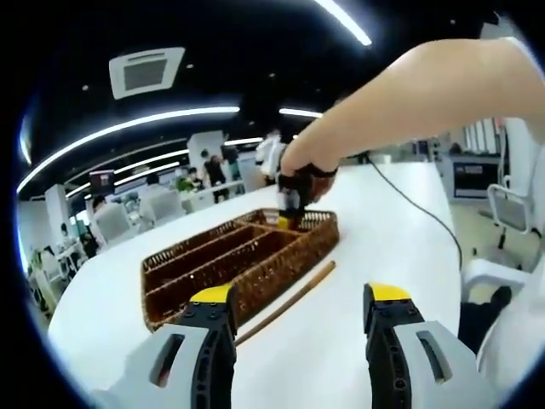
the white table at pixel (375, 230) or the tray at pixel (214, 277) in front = the tray
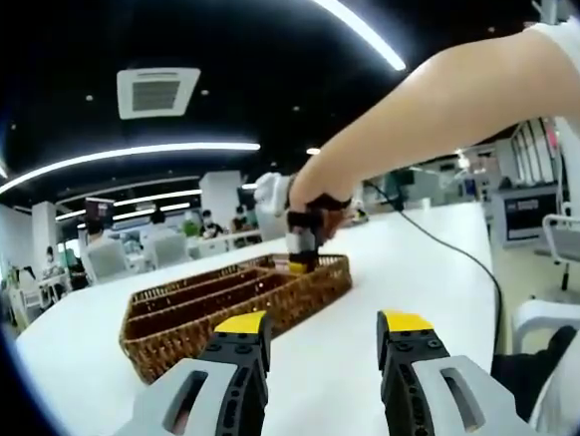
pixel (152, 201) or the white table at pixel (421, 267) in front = the white table at pixel (421, 267)
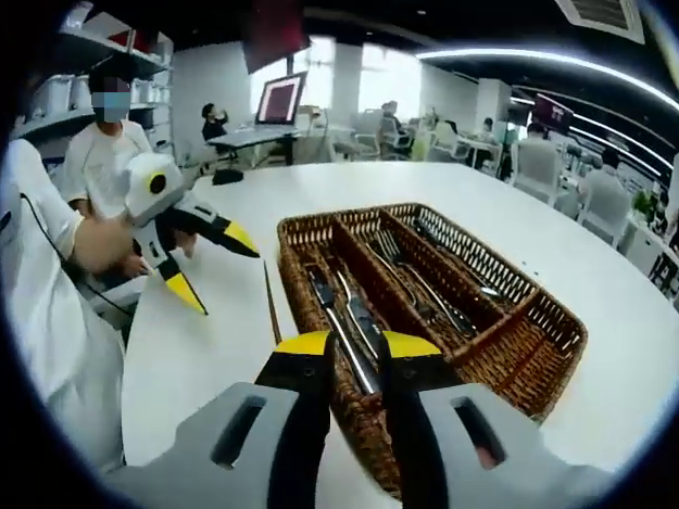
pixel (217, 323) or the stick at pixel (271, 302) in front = pixel (217, 323)
